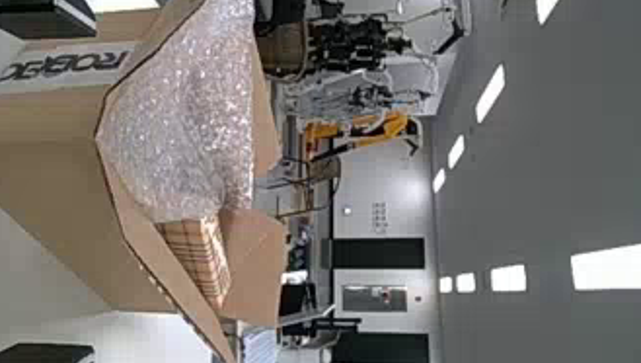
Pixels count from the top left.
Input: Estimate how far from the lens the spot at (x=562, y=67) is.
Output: 3.73 m
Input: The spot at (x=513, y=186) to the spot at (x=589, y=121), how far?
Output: 1.78 m
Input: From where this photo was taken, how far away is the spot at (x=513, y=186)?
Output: 4.98 m
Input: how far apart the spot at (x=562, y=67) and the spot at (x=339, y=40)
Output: 2.06 m
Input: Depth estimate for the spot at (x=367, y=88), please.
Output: 4.20 m
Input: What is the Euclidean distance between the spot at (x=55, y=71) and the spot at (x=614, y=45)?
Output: 3.54 m
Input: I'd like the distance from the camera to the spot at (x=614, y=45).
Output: 2.95 m
